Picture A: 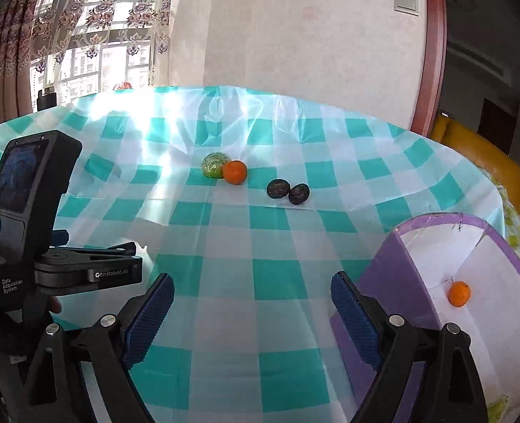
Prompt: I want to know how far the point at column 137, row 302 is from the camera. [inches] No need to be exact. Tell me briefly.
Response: Close to 3 inches.

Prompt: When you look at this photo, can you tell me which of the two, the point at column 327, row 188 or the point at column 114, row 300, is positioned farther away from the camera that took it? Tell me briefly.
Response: The point at column 327, row 188 is further.

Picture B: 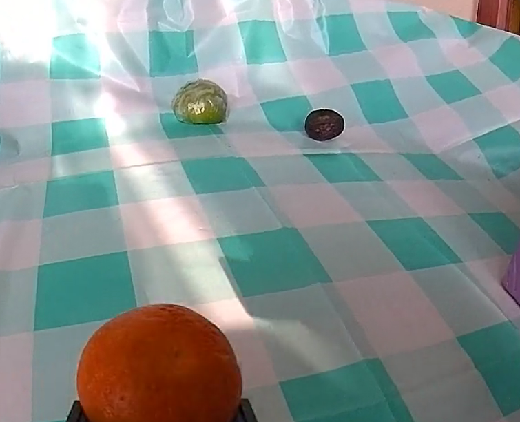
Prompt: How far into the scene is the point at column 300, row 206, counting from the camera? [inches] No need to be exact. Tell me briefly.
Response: The camera is 12 inches from the point at column 300, row 206.

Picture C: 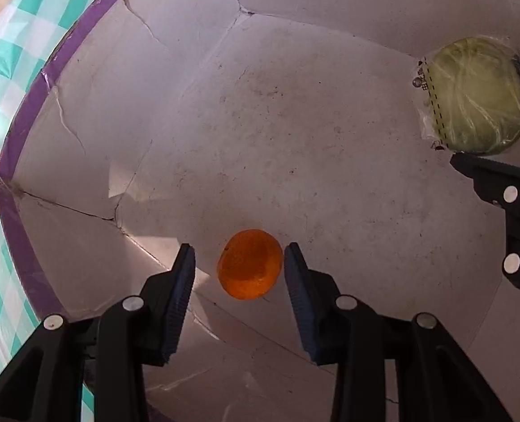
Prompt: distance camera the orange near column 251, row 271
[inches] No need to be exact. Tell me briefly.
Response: Depth: 5 inches.

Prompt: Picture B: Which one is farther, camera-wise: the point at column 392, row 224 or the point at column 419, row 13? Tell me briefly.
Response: That's the point at column 419, row 13.

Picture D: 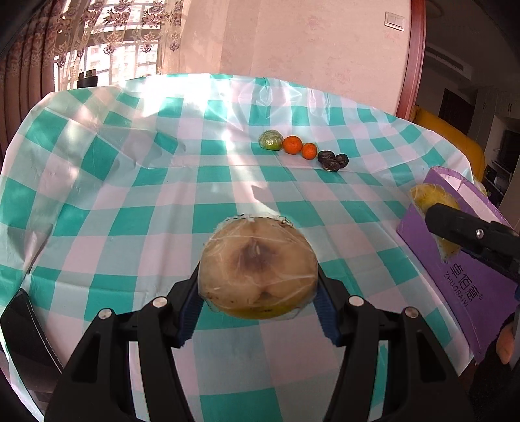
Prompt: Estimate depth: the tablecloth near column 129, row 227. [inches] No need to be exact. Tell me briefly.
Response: Estimated at 8 inches.

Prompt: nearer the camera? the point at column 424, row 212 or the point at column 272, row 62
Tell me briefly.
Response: Should be the point at column 424, row 212.

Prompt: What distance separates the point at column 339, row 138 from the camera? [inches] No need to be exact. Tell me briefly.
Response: It's about 19 inches away.

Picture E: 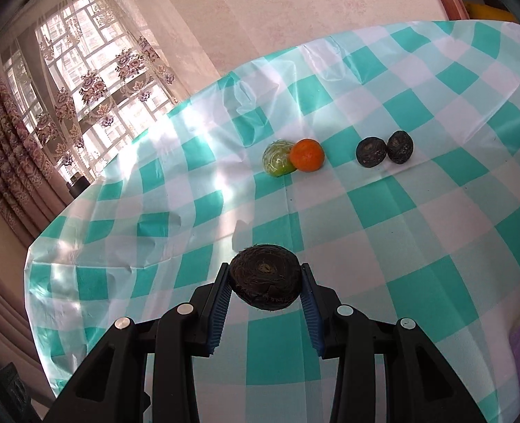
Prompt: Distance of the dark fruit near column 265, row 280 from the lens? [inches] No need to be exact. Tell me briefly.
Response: Maybe 4 inches.

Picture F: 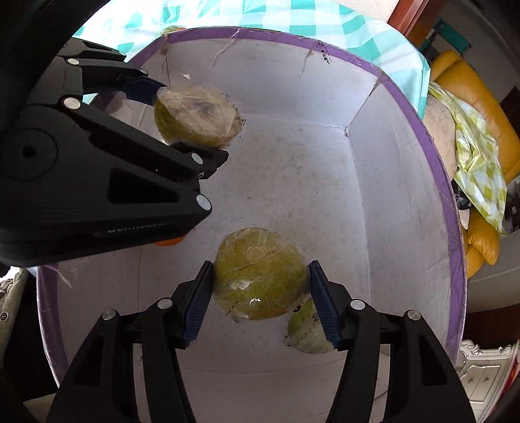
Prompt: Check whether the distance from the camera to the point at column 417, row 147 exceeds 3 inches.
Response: Yep.

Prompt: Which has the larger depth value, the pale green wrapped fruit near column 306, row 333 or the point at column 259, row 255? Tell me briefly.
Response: It's the pale green wrapped fruit near column 306, row 333.

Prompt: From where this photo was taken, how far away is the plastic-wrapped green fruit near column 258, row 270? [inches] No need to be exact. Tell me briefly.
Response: Looks like 4 inches.

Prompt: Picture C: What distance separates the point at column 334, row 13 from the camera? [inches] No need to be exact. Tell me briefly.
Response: Depth: 7 inches.

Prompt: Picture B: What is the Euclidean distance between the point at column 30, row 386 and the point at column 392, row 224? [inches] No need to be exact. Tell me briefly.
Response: Close to 10 inches.

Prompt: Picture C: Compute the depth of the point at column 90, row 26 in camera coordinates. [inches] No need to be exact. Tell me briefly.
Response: Maybe 5 inches.

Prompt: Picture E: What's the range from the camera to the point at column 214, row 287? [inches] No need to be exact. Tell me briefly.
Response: About 4 inches.

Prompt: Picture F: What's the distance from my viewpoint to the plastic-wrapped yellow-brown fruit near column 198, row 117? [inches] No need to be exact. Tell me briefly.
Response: Approximately 4 inches.

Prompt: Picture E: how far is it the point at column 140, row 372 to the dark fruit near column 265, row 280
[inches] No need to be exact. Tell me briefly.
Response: I'd say 3 inches.

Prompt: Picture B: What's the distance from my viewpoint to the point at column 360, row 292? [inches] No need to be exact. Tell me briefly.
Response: Depth: 10 inches.

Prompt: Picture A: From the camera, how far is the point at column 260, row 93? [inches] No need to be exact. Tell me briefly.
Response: Close to 16 inches.

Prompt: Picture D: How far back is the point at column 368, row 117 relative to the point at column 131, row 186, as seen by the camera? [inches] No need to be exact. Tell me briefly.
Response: Looks like 8 inches.

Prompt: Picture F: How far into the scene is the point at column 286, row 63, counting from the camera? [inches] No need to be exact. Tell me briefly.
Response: The depth is 7 inches.

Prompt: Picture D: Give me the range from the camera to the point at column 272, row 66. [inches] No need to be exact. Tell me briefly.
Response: Its depth is about 33 inches.

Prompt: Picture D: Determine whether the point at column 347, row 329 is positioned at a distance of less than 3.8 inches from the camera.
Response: Yep.

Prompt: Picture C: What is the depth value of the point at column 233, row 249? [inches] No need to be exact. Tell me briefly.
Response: The camera is 6 inches from the point at column 233, row 249.

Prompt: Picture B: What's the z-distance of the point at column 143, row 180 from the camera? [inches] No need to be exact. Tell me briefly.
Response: 13 inches.

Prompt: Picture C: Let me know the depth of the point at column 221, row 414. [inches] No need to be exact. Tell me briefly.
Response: Roughly 3 inches from the viewpoint.

